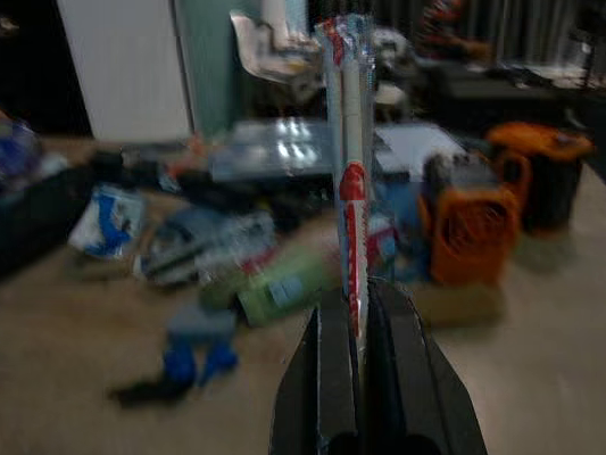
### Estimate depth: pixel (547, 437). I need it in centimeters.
22.9 cm.

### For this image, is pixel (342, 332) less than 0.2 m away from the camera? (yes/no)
Yes.

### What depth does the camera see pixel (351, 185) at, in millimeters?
109 mm.

